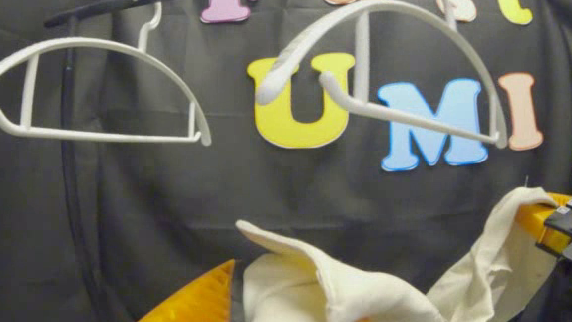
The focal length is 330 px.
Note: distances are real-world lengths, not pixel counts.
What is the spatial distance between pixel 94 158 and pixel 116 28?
576 mm

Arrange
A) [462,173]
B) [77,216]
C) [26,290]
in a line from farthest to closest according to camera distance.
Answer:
[462,173]
[26,290]
[77,216]

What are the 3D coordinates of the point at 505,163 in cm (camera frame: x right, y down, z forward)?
(75.8, 5.8, 91.6)

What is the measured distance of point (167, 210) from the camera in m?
0.913

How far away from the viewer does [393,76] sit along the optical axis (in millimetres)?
989

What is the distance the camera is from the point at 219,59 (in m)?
1.007

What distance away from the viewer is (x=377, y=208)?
928mm

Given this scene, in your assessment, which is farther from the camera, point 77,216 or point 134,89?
point 134,89

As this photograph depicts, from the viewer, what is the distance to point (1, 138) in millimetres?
578

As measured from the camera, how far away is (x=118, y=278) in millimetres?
896

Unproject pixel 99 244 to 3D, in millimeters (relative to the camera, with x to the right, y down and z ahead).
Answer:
(-605, 354, 915)

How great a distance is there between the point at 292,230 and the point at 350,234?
16.9cm

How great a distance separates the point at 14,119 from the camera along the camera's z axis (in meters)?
0.617

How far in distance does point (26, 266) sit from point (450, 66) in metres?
1.517

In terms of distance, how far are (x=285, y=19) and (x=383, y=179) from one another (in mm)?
697

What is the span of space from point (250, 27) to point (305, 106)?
38.1cm

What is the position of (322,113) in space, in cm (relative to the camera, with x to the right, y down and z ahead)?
(11.4, -16.5, 97.6)

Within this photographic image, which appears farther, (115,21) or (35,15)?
(115,21)

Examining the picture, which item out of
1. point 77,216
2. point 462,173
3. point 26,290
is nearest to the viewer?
point 77,216

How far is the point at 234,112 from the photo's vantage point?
97.9 centimetres

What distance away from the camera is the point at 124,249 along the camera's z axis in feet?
2.967

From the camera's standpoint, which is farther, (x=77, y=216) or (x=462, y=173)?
(x=462, y=173)

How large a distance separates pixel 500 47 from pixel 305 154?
0.885 meters
